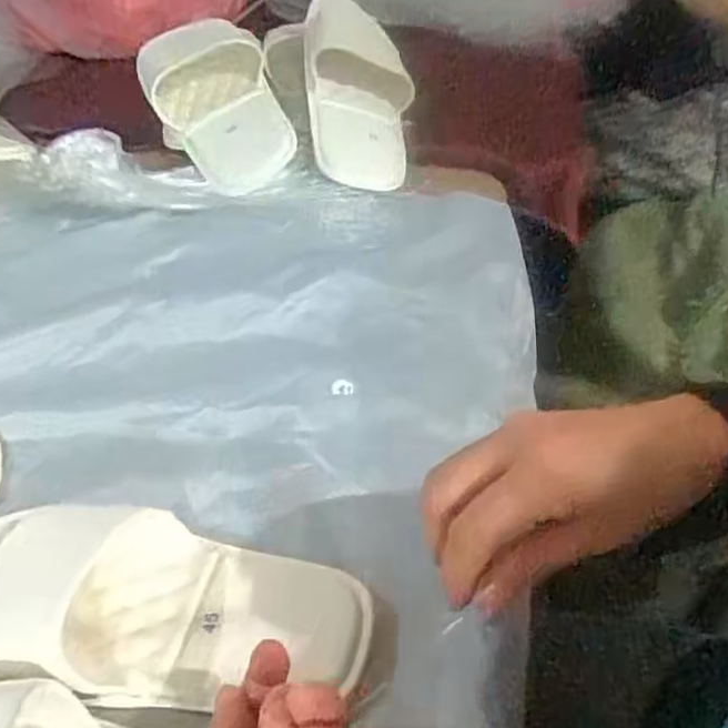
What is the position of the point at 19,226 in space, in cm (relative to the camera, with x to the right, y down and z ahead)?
(-30.1, -12.2, 67.0)

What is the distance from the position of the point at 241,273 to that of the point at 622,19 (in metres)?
0.56

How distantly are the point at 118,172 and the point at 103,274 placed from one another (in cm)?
9.0

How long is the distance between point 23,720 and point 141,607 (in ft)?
0.22

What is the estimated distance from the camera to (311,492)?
0.46m

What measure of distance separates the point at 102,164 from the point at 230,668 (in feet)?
1.39

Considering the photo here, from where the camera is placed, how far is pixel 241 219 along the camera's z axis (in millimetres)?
645

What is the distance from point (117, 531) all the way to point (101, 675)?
7.4cm

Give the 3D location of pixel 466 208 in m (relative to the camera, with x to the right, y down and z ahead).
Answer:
(0.092, -0.140, 0.648)

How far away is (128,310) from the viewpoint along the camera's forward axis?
0.57 meters

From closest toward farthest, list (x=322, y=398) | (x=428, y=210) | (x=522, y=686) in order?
(x=522, y=686) < (x=322, y=398) < (x=428, y=210)

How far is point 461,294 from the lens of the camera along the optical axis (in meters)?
0.58

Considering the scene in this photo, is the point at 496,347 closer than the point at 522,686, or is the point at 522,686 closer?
the point at 522,686

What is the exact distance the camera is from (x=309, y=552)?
0.44 m

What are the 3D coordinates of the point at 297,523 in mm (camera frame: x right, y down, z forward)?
(-38, 93, 446)

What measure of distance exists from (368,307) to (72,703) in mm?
312

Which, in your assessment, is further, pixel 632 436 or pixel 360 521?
pixel 360 521

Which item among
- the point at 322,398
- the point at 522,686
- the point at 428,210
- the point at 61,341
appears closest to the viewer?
the point at 522,686

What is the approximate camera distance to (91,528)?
0.43 m

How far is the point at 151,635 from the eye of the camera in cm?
39.8

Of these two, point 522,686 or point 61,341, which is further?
point 61,341

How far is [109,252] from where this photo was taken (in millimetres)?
626

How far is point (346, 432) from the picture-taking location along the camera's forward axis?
1.601 feet
